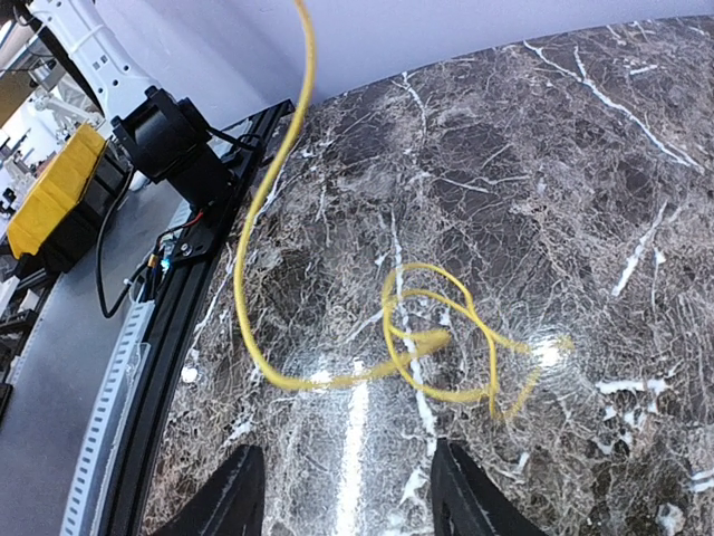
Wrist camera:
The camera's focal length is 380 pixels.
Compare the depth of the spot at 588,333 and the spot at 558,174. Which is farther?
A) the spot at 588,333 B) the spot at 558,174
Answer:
B
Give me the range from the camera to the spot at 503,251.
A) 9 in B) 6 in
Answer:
A
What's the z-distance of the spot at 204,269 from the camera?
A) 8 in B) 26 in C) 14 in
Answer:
C
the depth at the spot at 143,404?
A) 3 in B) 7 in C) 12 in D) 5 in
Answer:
C
